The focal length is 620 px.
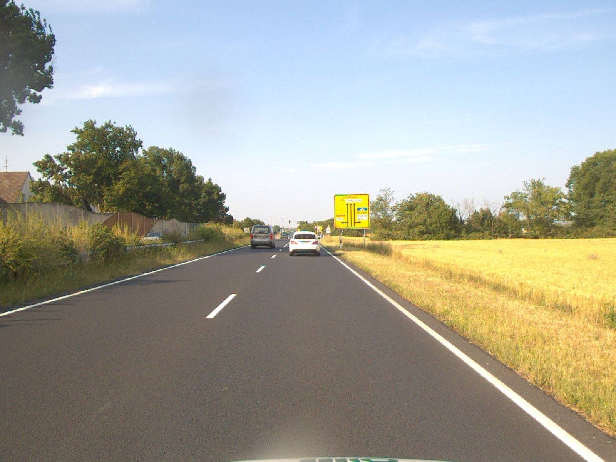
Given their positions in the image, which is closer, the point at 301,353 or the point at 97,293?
the point at 301,353

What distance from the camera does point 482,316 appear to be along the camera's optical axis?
1156 cm

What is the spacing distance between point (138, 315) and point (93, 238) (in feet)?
41.8

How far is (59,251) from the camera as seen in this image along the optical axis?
17.9 m

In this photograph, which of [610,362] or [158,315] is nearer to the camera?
[610,362]

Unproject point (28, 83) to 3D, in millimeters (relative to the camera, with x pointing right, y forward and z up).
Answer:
(-16316, 36477, 8233)

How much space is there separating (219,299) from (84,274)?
20.4ft

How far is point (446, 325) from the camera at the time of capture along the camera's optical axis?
409 inches

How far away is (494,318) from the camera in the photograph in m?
11.1

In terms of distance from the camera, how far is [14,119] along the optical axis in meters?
38.4

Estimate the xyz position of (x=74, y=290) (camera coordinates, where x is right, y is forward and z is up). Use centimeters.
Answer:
(-590, 1581, -144)

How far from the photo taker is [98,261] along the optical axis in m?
22.4

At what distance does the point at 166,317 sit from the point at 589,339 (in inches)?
270

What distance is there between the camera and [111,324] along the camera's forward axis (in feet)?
33.4

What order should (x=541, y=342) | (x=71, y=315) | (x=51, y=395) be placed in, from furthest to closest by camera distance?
1. (x=71, y=315)
2. (x=541, y=342)
3. (x=51, y=395)

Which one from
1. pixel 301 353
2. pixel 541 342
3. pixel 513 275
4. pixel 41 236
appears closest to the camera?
pixel 301 353

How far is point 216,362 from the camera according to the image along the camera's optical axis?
24.0 ft

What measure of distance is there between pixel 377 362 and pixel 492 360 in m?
1.42

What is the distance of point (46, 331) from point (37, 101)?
3403 cm

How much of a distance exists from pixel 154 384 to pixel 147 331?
3.22m

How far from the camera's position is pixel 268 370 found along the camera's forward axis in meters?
6.86

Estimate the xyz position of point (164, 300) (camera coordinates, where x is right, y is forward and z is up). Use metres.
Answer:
(-3.15, 13.69, -1.46)

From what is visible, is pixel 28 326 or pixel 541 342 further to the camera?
pixel 28 326
